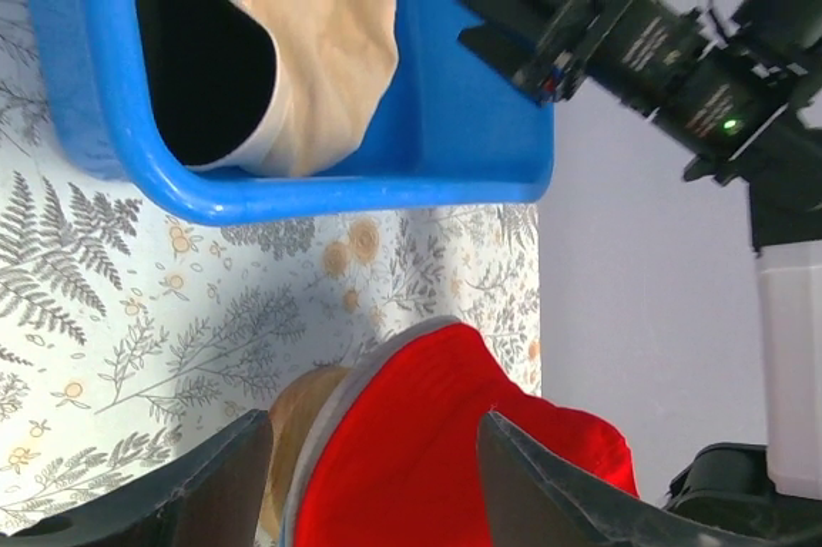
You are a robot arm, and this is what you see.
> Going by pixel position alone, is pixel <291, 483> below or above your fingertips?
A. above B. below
B
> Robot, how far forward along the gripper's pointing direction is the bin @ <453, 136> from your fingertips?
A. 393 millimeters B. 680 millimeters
A
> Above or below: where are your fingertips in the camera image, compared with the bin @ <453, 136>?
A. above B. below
B
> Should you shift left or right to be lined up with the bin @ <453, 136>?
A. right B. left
A
